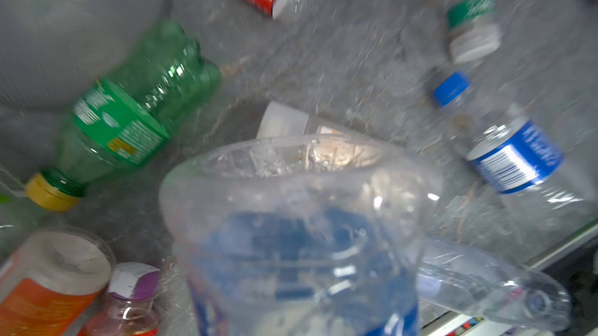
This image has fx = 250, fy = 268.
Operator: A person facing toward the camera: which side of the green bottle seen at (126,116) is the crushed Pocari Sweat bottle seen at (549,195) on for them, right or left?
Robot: Left.
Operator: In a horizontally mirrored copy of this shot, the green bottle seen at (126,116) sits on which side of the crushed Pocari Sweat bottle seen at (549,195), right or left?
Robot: Right.
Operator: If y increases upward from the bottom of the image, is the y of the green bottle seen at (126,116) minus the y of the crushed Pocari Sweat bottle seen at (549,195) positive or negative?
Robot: Positive.
